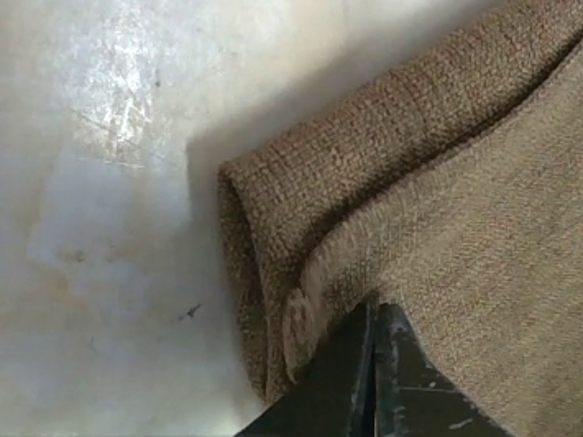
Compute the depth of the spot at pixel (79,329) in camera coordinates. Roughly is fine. 11 cm
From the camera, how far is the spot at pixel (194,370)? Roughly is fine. 13 cm
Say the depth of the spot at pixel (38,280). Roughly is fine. 11 cm
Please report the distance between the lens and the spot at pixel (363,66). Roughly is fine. 13 cm
